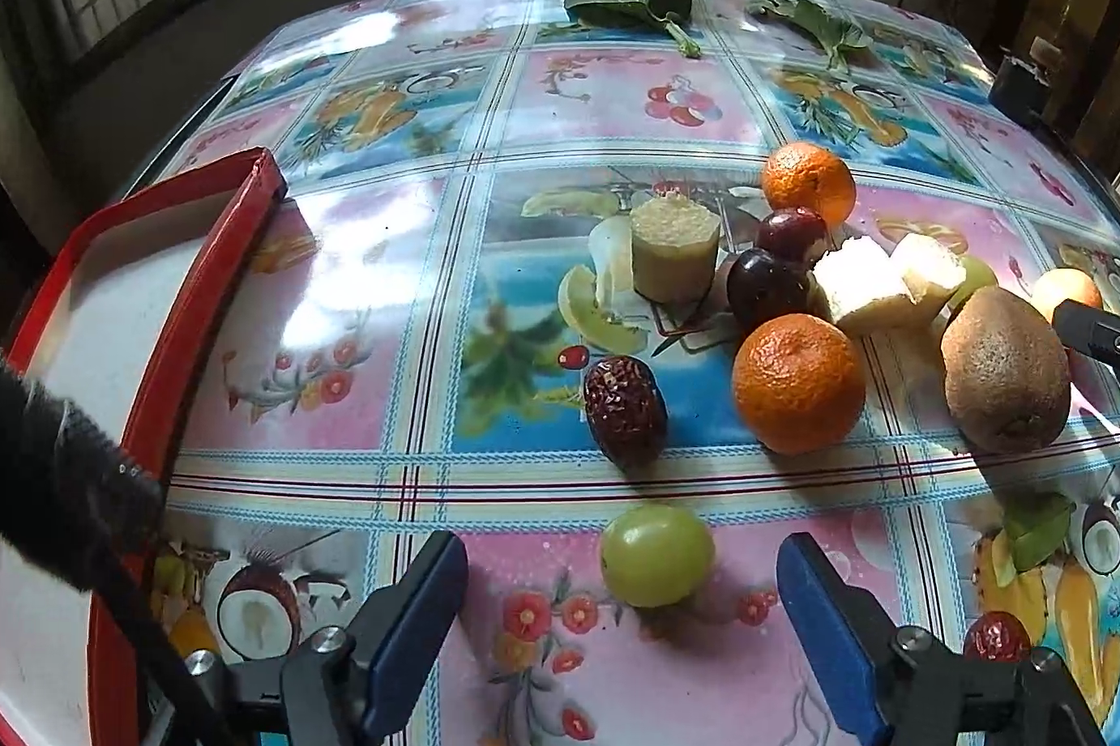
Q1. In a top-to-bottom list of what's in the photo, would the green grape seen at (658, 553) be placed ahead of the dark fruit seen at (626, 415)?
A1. no

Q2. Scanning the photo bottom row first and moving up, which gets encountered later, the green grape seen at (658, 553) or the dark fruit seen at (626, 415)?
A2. the dark fruit

